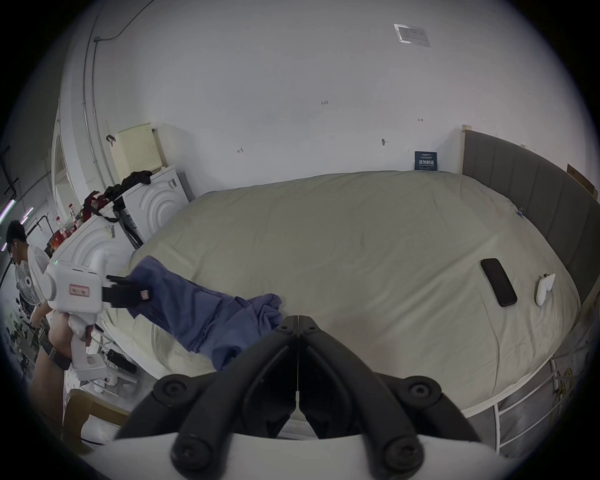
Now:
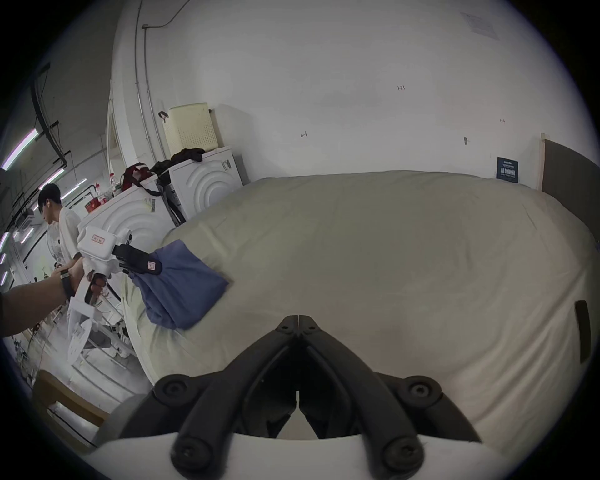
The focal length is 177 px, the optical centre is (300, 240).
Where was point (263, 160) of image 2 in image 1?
[205, 175]
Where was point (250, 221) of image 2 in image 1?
[203, 235]
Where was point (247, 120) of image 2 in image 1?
[189, 138]
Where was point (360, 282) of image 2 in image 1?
[285, 266]
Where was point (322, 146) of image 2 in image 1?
[257, 159]
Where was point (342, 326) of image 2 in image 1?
[276, 293]
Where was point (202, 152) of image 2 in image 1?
[150, 174]
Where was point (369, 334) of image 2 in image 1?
[292, 295]
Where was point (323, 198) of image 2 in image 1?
[259, 209]
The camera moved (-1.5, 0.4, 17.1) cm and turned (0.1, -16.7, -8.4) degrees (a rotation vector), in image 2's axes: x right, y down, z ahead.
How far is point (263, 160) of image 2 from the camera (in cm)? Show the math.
Same point in image 1: (205, 175)
Lens distortion: too large to triangulate
Depth by eye ≈ 128.5 cm
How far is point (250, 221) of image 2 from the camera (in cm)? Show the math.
Same point in image 1: (203, 235)
Lens distortion: too large to triangulate
Depth by eye ≈ 60.1 cm
